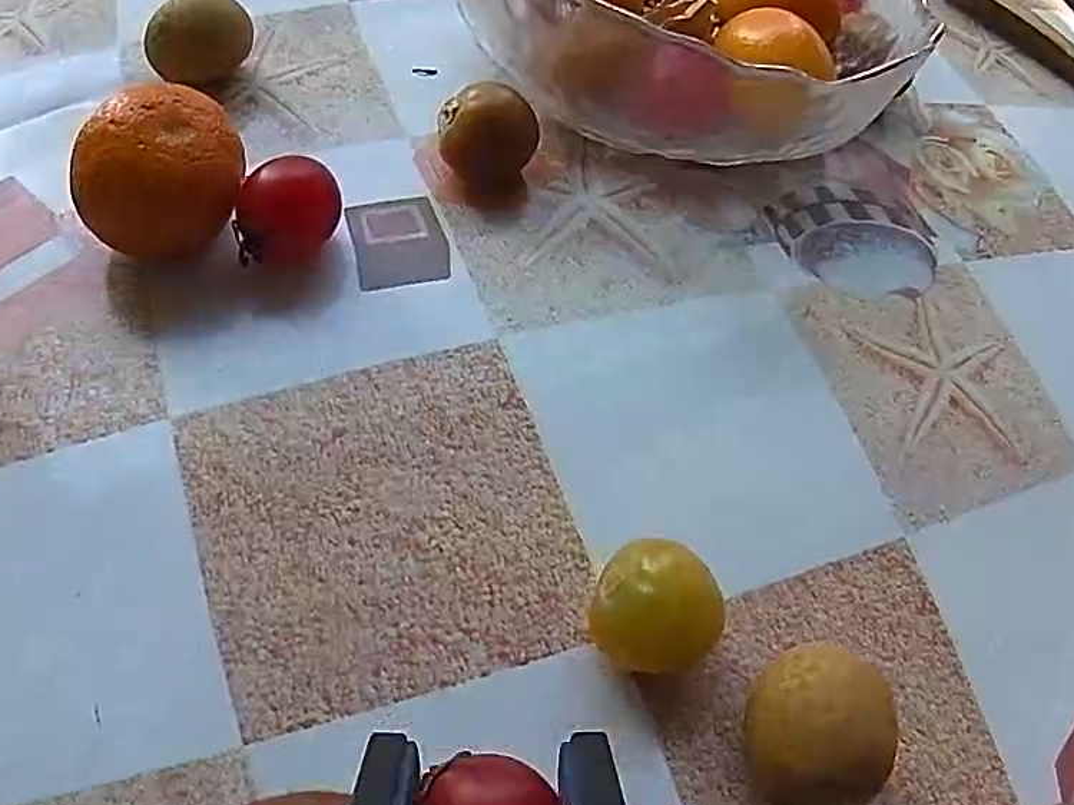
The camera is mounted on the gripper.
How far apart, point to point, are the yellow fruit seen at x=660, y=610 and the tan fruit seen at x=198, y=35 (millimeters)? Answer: About 171mm, straight-line.
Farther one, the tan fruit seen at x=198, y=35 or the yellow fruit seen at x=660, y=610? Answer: Probably the tan fruit.
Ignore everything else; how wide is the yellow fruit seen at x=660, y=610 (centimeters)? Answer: Close to 2.2cm.
